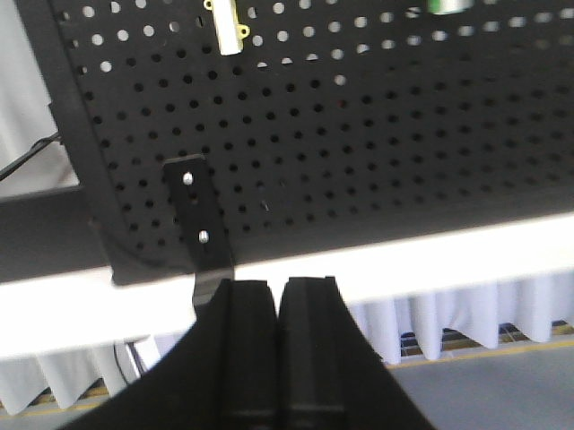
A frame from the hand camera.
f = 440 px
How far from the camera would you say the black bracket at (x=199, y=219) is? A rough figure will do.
~320mm
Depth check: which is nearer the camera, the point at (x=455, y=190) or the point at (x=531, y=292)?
the point at (x=455, y=190)
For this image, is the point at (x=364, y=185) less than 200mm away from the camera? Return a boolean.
false
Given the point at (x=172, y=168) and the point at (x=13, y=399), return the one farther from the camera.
the point at (x=13, y=399)
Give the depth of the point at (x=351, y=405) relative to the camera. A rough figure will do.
~68mm
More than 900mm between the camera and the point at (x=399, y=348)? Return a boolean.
true
